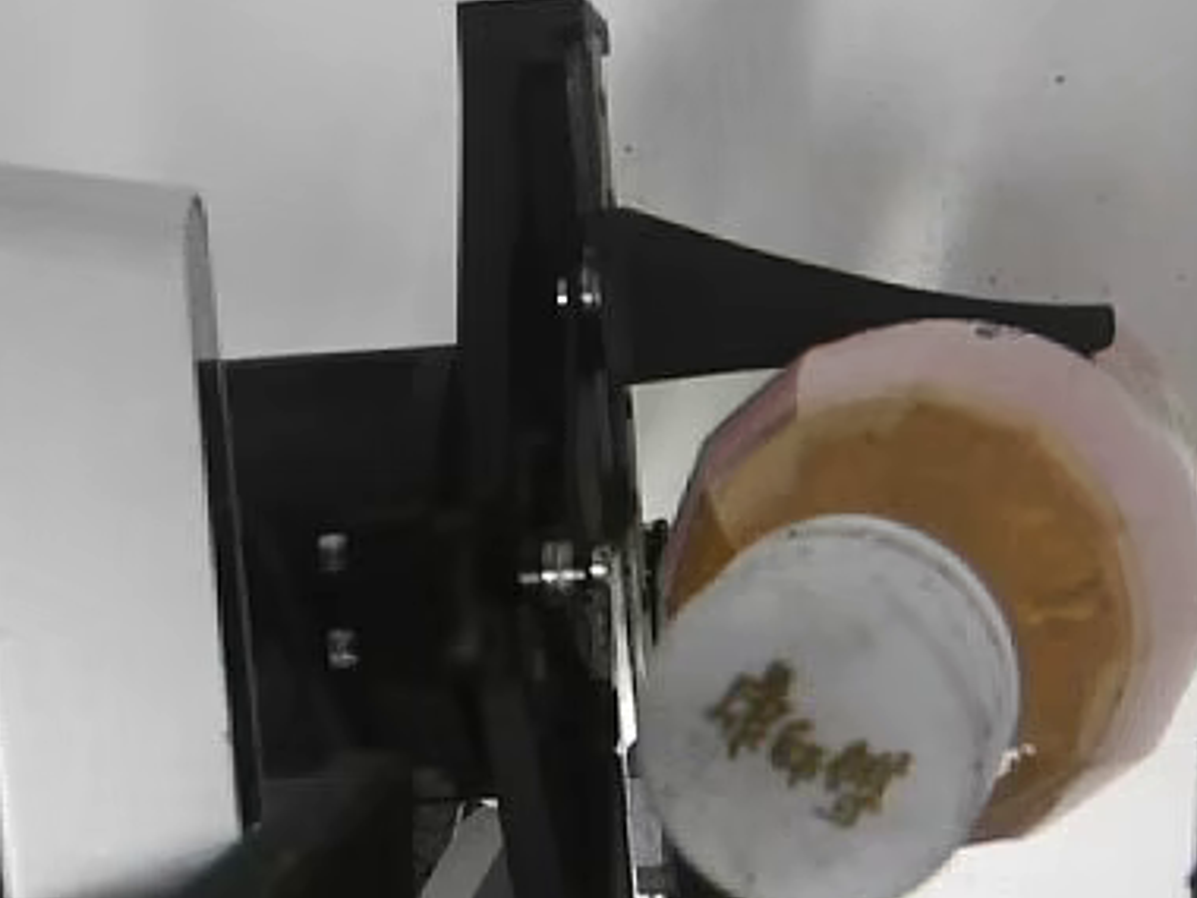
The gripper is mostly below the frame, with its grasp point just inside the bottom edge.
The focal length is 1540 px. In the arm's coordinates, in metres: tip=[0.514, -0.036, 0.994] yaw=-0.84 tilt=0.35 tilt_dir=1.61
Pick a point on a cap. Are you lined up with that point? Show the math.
Cap: pixel (820, 716)
Where the gripper would land: (808, 862)
Offset right in the picture: about 0.002 m
Offset up in the picture: about 0.014 m
Picture right, in the arm's axes = (cos(yaw), sin(yaw)) = (cos(-0.84), sin(-0.84)) = (0.667, -0.745)
Picture up, in the arm's axes = (-sin(yaw), cos(yaw)) = (0.745, 0.667)
Move = offset right * picture right + offset up * picture up = 0.002 * (0.667, -0.745) + 0.014 * (0.745, 0.667) = (0.012, 0.008) m
Target = tip + move = (0.514, -0.036) + (0.012, 0.008) = (0.526, -0.028) m
Distance to move = sqrt(0.012^2 + 0.008^2) = 0.014 m
Lined up (within 0.02 m)? 0.014 < 0.02, so yes
